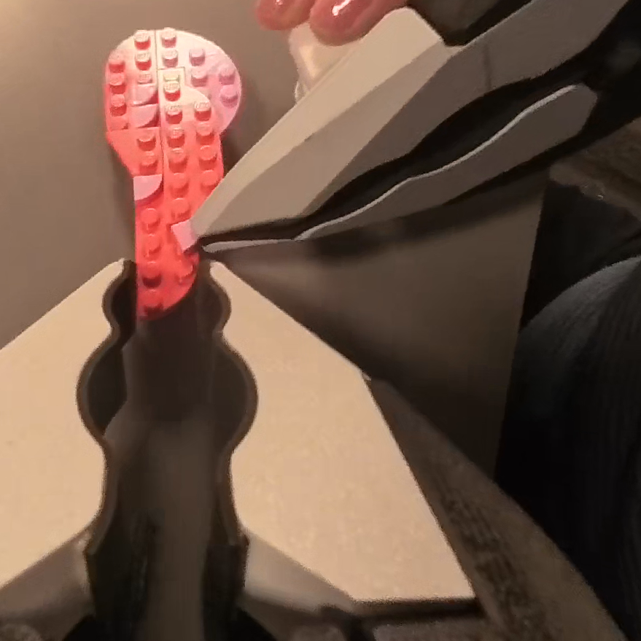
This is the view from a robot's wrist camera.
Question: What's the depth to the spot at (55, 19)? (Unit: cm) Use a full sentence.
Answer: Measured from the camera, the spot at (55, 19) is 16.8 cm away.

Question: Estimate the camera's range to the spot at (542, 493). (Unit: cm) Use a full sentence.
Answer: From where the picture was taken, the spot at (542, 493) is about 25.6 cm away.

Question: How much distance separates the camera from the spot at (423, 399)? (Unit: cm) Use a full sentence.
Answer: The distance from the camera to the spot at (423, 399) is 18.8 cm.

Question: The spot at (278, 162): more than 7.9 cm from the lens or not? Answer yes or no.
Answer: yes

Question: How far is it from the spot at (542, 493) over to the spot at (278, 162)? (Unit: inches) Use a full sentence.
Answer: The Euclidean distance from the spot at (542, 493) to the spot at (278, 162) measures 7.3 in.

